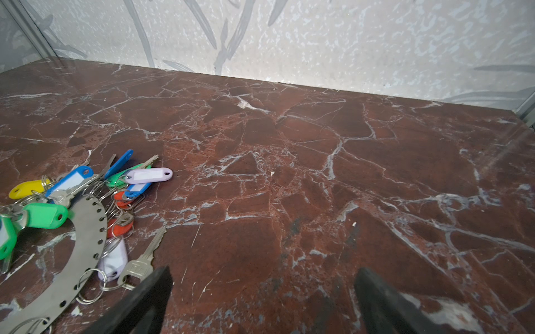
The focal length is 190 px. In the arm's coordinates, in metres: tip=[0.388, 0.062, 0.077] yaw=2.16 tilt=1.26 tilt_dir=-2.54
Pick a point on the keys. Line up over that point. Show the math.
Keys: at (72, 180)
Spot straight below the gripper: (260, 309)
Error right in the picture ≈ -0.208 m
Error up in the picture ≈ 0.110 m
Picture right, in the arm's axes = (cos(yaw), sin(yaw)) = (cos(2.16), sin(2.16)) = (-0.556, 0.831)
Picture up, in the arm's axes = (-sin(yaw), cos(yaw)) = (-0.831, -0.556)
Move = error right × picture right + error up × picture up = -0.208 × (-0.556, 0.831) + 0.110 × (-0.831, -0.556) = (0.024, -0.234) m
Target = tip + move = (0.388, 0.062) + (0.024, -0.234) = (0.412, -0.172) m
Length of the move = √(0.024² + (-0.234)²) = 0.235 m
Lined up before moving (within 0.02 m)? 0.235 ≥ 0.02, so no
